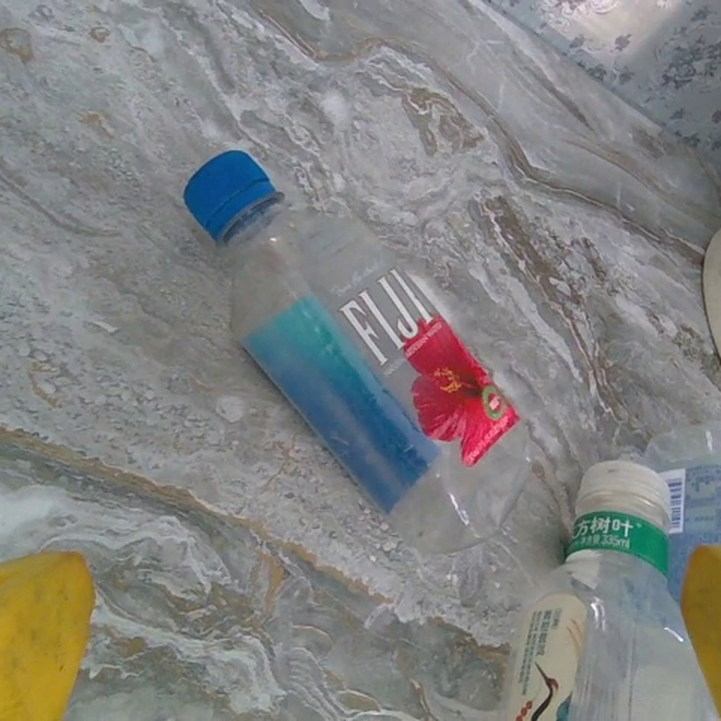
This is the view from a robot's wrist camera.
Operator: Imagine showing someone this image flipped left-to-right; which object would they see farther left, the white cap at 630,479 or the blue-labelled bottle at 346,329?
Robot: the white cap
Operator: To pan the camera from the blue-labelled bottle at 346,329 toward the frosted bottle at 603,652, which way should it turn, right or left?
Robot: right
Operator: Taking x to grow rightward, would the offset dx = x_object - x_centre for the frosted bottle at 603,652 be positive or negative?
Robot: positive
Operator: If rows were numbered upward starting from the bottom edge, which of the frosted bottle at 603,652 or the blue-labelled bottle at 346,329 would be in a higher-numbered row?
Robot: the blue-labelled bottle
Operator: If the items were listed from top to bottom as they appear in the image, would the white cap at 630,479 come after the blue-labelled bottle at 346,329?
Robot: yes
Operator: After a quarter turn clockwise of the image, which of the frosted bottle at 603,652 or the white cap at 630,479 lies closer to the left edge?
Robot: the frosted bottle
